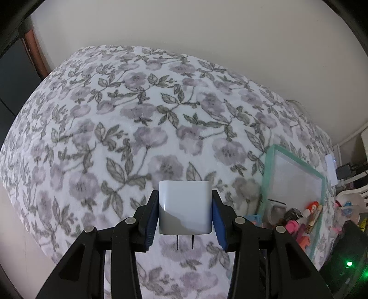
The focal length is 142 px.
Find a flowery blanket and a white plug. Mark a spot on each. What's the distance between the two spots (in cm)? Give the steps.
Flowery blanket: pixel (138, 129), depth: about 26.9 cm
White plug: pixel (184, 210), depth: about 9.7 cm
Offset in the image plane: about 13.2 cm
Depth offset = 26.9 - 9.7 = 17.2 cm
Total distance = sqrt(offset in the image plane^2 + depth offset^2) = sqrt(13.2^2 + 17.2^2) = 21.7 cm
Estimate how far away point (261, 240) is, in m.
0.060
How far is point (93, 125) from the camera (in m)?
0.262
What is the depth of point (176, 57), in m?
0.373
